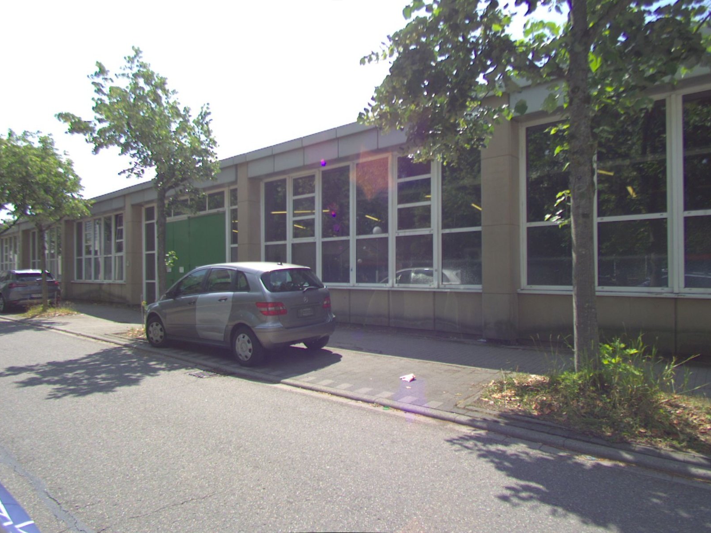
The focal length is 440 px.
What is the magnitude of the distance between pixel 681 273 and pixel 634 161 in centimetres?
319

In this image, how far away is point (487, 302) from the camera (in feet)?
27.4

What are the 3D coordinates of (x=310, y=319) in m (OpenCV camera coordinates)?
(-0.73, 0.83, 7.19)

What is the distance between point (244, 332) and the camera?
6745 mm

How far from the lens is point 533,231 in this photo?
848 centimetres

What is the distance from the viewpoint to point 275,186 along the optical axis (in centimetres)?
1402

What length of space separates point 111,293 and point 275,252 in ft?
36.5

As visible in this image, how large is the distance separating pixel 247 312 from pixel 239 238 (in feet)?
22.1

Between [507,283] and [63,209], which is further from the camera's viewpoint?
[63,209]

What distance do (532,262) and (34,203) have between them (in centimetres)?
1716

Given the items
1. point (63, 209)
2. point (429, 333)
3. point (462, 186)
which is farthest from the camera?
point (63, 209)

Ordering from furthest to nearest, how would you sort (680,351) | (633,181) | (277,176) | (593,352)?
(633,181) > (277,176) > (593,352) > (680,351)

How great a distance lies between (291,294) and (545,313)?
457 cm

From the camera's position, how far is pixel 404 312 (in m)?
9.94

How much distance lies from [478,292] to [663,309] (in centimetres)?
293

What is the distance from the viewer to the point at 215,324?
7272 mm

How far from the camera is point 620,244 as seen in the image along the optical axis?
7.51 m

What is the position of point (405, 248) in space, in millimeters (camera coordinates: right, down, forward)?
(1142, -411, 10173)

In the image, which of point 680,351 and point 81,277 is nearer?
point 680,351

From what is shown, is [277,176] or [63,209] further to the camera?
[63,209]

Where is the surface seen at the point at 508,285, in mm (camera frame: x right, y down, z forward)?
(2760, 330, 8131)

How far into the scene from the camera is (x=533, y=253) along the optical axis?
28.4 ft

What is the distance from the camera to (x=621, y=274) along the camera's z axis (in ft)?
25.1
